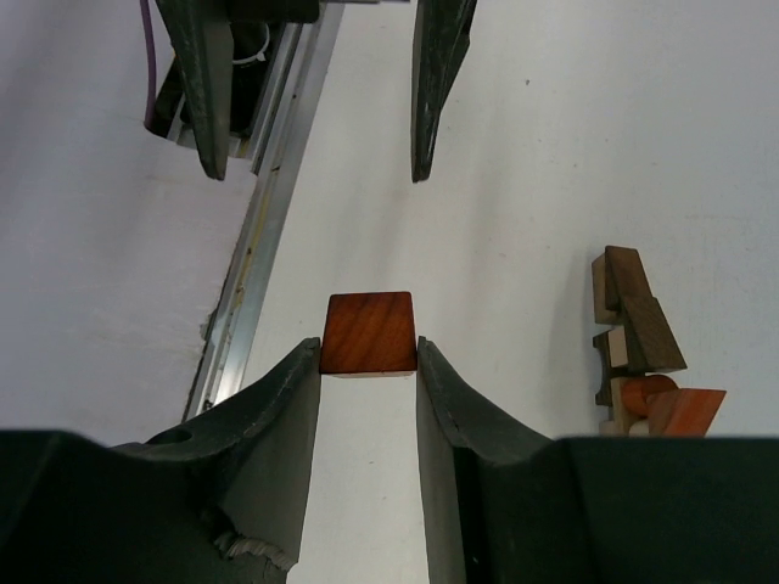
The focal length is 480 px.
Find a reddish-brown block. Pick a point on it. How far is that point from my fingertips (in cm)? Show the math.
Where the fingertips would meet: at (369, 352), depth ≈ 14.9 cm
Reddish-brown block: at (369, 331), depth ≈ 15.5 cm
Forward = object depth − fingertip depth = 15.5 − 14.9 = 0.6 cm
Right of the fingertips ≈ 0.0 cm
Down from the fingertips ≈ -0.6 cm
Distance = √(forward² + right² + down²) = √(0.6² + 0.0² + (-0.6)²) = 0.8 cm
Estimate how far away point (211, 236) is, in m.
0.430
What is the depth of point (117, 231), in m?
0.428
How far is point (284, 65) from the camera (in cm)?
49.9
